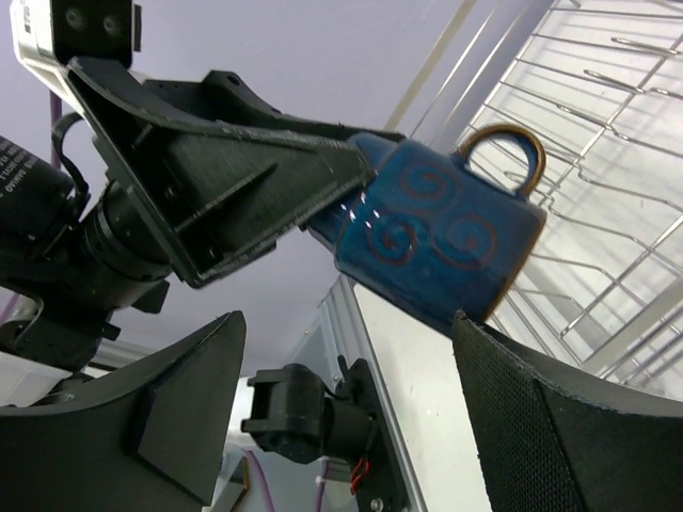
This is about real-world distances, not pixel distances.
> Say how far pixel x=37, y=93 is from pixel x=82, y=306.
39.2 cm
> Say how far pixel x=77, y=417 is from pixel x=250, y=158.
11.3 cm
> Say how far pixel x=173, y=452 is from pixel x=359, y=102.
54.8 cm
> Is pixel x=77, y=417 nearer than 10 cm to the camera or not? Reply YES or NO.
YES
